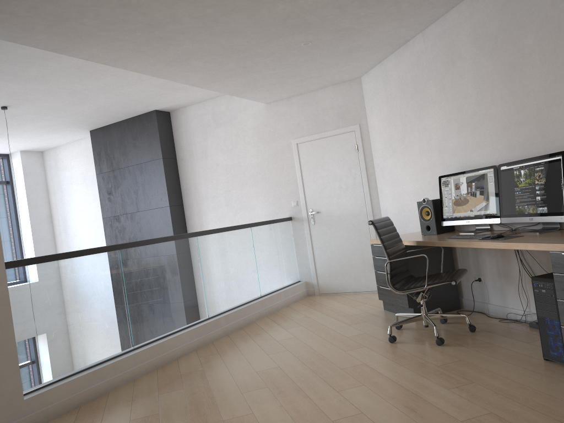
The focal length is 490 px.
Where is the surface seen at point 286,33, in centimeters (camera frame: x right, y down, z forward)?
(4, -155, 426)

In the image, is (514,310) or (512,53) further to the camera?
(514,310)

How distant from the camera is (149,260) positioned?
4.38 metres

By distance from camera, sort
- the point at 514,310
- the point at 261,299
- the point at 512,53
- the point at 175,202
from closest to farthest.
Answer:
1. the point at 512,53
2. the point at 514,310
3. the point at 261,299
4. the point at 175,202

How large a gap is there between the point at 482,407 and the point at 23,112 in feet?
21.1

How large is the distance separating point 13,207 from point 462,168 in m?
8.03

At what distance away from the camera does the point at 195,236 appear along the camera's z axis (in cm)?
492

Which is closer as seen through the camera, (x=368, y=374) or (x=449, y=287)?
(x=368, y=374)

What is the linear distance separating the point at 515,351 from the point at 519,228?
1.03 metres

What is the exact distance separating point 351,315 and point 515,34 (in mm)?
2972

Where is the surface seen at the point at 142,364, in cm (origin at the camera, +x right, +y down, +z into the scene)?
(-115, 126, 402)

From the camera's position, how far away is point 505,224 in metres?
3.99

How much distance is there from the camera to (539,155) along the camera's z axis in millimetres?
3555

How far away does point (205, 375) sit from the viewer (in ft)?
12.4

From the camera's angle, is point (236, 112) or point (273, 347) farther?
point (236, 112)

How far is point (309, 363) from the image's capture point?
12.1ft

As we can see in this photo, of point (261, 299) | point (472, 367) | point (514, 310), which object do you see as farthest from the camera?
point (261, 299)

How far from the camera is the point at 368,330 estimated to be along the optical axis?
438cm

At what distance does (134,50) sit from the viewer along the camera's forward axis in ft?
13.6

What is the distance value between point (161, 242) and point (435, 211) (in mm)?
2548

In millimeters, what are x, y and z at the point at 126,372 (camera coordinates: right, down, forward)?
(-1232, 1271, 3868)

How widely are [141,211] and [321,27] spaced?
456cm

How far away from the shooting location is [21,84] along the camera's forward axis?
543 centimetres
